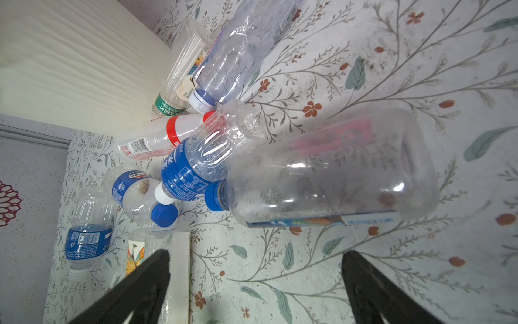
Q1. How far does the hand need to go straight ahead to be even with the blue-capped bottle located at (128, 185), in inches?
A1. 6.4 inches

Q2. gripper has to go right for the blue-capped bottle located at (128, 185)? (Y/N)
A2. N

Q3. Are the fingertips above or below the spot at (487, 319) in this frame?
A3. above

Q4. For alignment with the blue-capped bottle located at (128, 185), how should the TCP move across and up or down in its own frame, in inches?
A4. 7.5 inches left, 2.6 inches down

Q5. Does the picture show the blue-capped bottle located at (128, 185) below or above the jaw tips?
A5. above

